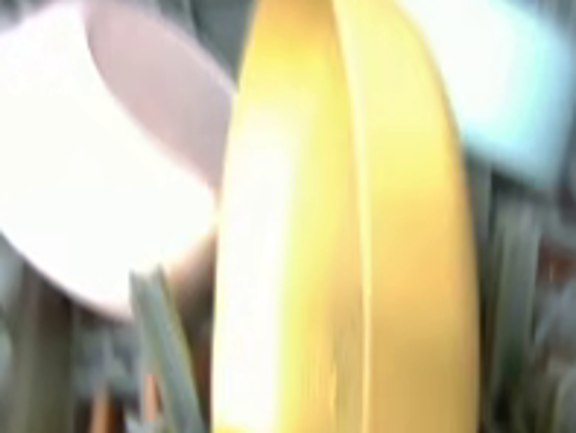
Between the surface at x=337, y=285 and the surface at x=200, y=54, the greater distance from the camera belongs to the surface at x=200, y=54.
The surface at x=19, y=124 sits 29.1cm from the camera.
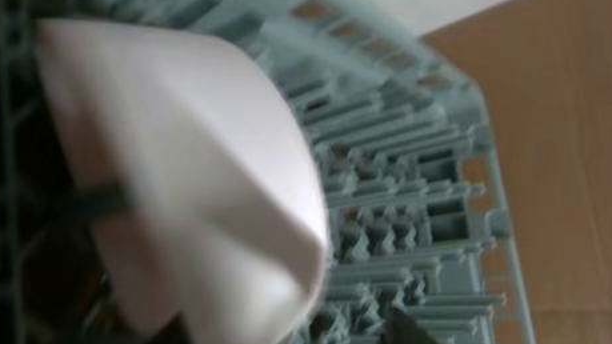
Between the surface at x=567, y=296 and the surface at x=354, y=275, the greater distance from the camera belongs to the surface at x=567, y=296.
The surface at x=544, y=134 sits 56.3cm from the camera.
